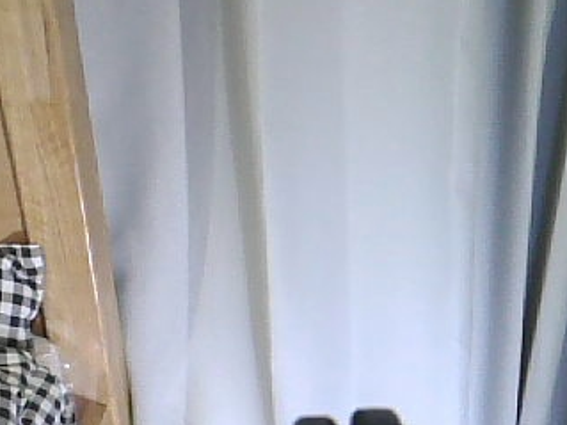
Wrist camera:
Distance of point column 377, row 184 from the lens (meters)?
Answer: I'd say 0.954 meters.
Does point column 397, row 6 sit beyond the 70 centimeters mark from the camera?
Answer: Yep
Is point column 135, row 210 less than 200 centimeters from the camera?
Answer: Yep
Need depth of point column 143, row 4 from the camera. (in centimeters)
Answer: Maybe 92.9 centimeters.
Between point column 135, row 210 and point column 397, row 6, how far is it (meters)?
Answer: They're about 0.360 meters apart.
